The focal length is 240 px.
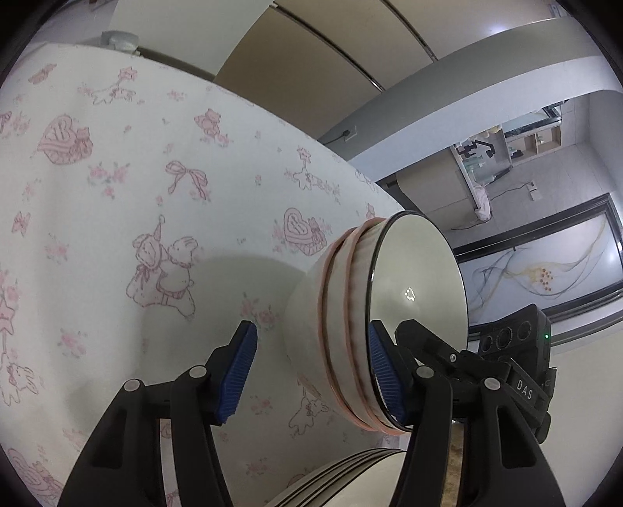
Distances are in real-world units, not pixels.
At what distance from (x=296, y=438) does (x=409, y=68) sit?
38.36 inches

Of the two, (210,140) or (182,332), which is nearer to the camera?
(182,332)

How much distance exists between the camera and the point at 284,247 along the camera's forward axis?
0.173 m

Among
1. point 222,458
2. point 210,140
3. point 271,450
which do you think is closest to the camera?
point 222,458

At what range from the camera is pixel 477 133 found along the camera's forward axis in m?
0.828

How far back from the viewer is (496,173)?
148.1 centimetres

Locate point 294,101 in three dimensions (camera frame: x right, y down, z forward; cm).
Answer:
(-6.2, -60.5, 75.5)

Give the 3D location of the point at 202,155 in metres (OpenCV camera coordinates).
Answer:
(-0.075, -0.074, 0.142)

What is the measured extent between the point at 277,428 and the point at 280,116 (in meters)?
0.982

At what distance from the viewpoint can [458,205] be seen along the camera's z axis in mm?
1365

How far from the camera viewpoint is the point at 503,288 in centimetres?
141.0

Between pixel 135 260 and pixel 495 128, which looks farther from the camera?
pixel 495 128

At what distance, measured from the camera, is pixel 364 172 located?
48.13 inches

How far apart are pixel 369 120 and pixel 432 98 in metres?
0.390

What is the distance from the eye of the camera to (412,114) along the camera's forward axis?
88.8cm

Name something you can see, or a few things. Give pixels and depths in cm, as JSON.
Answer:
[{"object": "tablecloth", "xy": [117, 195], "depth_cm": 9.7}]

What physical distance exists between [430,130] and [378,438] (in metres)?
1.163

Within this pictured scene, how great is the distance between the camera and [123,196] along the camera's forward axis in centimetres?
10.0
